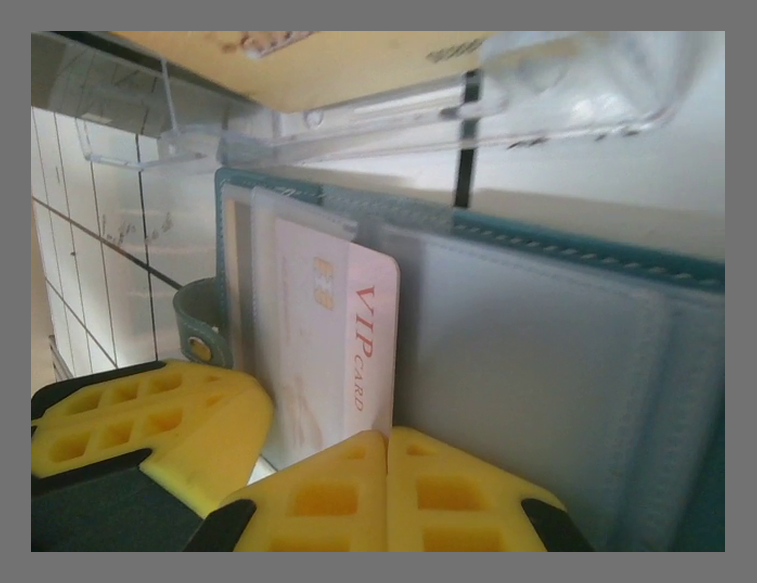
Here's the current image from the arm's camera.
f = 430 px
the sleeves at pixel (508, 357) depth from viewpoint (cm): 7
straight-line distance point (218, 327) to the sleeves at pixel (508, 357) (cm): 11
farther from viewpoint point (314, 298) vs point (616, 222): point (314, 298)
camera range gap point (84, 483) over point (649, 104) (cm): 4
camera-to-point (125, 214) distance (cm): 25
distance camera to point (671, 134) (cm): 6
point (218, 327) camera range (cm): 15
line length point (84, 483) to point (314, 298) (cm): 7
